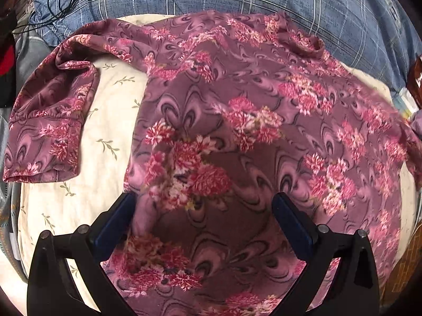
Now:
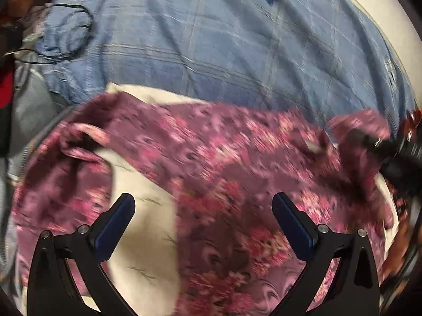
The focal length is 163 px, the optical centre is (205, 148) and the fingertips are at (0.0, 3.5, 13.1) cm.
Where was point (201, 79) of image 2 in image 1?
out of view
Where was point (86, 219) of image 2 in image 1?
[71, 106]
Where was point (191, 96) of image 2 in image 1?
[174, 13]
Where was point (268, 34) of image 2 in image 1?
out of view
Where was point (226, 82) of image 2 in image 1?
out of view
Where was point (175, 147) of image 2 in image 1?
[157, 45]
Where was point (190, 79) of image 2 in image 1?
out of view
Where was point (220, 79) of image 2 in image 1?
out of view
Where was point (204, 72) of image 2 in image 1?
out of view
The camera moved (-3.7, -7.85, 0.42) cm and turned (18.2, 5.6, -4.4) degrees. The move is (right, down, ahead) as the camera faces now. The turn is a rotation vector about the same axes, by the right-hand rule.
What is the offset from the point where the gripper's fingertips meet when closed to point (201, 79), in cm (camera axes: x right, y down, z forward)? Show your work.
Match in image 1: out of view, so can't triangulate
Depth by eye ≈ 24.8 cm
Right of the camera ≈ -0.5 cm
Down from the camera ≈ -11.1 cm
Offset = (right, down, depth) − fingertips = (-0.5, -11.1, 24.8) − (0.0, 3.5, 13.1) = (-0.5, -14.6, 11.7) cm
Is that point where the fingertips would close? no
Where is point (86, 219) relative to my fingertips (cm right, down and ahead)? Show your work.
Match in image 1: (71, 106)
Lens distortion: too large to triangulate
Depth by eye ≈ 11.1 cm
Right of the camera ≈ -11.1 cm
Down from the camera ≈ 6.7 cm
Offset = (right, down, depth) − fingertips = (-11.1, 6.7, 11.1) − (0.0, 3.5, 13.1) = (-11.1, 3.2, -2.0) cm
Is that point where the fingertips would close? no
